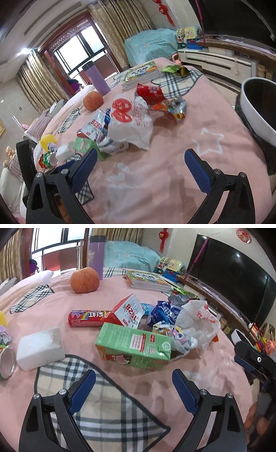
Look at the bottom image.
distance from the red-and-white carton located at [127, 313] to the pink cover located at [215, 369]?

approx. 20.3 cm

From the viewpoint of this shot, is pixel [136, 360] under 5.2 cm away? Write 1 for yes and 0 for no.

0

How far is the white bag located at [198, 321] away from the green carton located at [132, 346]?

approx. 11.6 cm

distance camera the white bag located at [198, 321]

approx. 14.5 cm

How far would I have to move to get from the purple cup located at [95, 256] to pixel [134, 278] in a straight line?

approx. 17.3 cm

Could you estimate how far the orange fruit located at [85, 280] is from the camera?

approx. 24.6 cm

How far is pixel [155, 414] located from the red tube located at [86, 318]?

approx. 17.7 cm

